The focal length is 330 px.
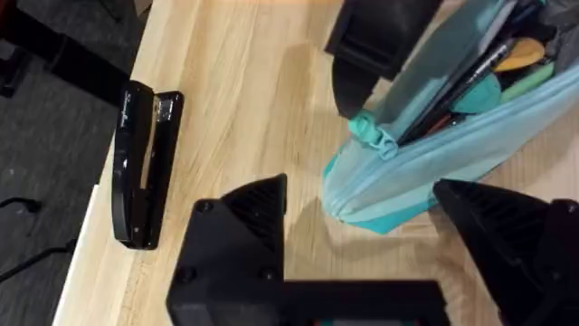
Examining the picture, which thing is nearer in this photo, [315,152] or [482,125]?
[482,125]

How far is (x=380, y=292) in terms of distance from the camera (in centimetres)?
10.3

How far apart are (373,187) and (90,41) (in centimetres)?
235.9

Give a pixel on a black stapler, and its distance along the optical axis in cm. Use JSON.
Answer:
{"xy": [143, 163], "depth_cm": 35.3}

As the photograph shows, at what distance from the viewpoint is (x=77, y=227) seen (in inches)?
63.41

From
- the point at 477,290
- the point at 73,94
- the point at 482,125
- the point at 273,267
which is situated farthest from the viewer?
the point at 73,94

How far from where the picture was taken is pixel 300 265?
29.3cm

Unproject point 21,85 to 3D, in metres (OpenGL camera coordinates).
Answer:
(-1.740, 0.532, -2.166)

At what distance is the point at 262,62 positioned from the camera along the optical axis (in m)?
0.373

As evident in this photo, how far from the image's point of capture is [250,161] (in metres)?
0.343

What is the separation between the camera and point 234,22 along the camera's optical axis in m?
0.407

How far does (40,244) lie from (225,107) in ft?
5.970

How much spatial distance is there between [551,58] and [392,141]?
152 millimetres

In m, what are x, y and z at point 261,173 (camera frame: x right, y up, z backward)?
(-0.025, -0.007, -0.334)

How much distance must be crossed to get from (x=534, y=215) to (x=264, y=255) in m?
0.120

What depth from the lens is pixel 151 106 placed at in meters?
0.363

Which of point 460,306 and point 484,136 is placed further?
point 460,306

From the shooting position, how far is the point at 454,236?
255 mm
